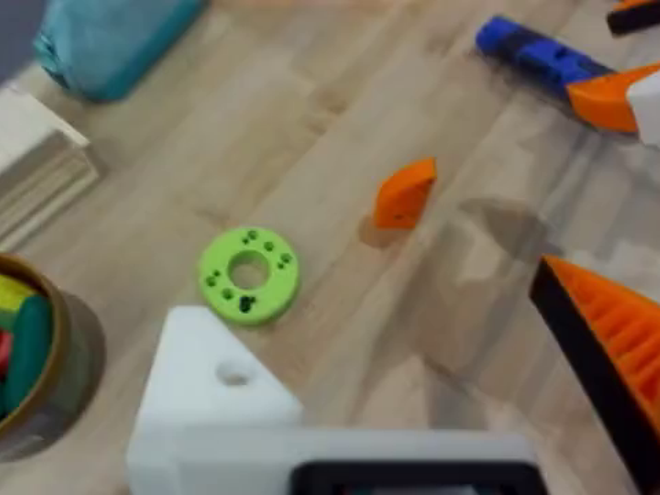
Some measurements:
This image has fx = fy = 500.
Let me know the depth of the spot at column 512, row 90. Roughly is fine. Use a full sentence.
The spot at column 512, row 90 has a depth from the camera of 23 in.
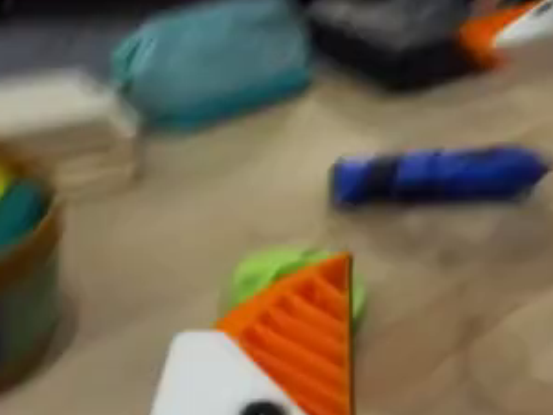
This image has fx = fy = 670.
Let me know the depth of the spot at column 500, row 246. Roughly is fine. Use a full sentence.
The spot at column 500, row 246 has a depth from the camera of 20 in.
